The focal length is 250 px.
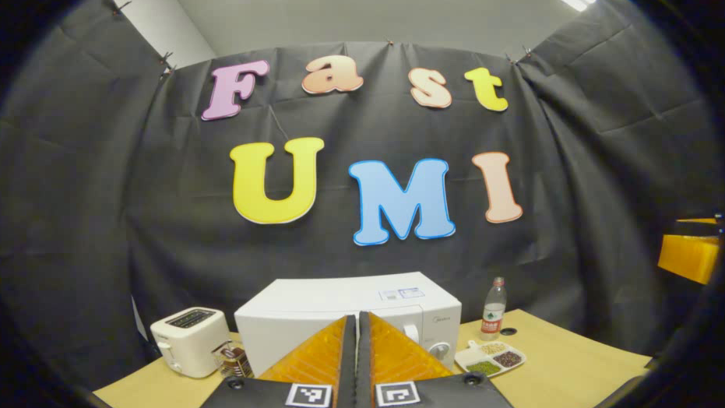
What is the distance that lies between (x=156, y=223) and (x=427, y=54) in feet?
4.950

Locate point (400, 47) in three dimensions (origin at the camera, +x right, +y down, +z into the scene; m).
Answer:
(0.206, -0.904, 1.030)

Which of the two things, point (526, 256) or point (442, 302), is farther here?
point (526, 256)

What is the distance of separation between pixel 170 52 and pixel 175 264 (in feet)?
4.906

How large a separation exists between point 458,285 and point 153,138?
1411 millimetres

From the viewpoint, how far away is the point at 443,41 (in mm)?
1949

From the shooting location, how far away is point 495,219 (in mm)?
851

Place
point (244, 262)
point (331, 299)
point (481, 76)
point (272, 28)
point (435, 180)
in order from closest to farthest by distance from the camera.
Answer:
point (331, 299)
point (244, 262)
point (435, 180)
point (481, 76)
point (272, 28)

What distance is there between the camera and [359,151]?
0.874 m

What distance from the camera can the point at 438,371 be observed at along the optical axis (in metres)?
0.077

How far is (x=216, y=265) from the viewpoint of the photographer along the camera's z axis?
0.728 m

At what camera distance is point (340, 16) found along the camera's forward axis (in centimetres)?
173.0

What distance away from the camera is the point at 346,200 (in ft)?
2.733

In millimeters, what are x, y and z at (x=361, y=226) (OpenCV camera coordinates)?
(-2, 84, 825)

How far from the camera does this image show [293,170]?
833 millimetres

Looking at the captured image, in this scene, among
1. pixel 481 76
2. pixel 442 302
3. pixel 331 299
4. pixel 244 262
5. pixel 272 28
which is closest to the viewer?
pixel 442 302

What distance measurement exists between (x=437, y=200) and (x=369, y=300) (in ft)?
1.684

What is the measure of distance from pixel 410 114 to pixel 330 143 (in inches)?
13.90

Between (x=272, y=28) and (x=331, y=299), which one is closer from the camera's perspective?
(x=331, y=299)

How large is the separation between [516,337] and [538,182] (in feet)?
2.381

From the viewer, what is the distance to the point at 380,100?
93.3cm

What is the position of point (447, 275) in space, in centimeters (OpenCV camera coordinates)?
(29.9, 28.3, 80.4)

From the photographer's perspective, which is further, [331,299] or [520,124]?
[520,124]
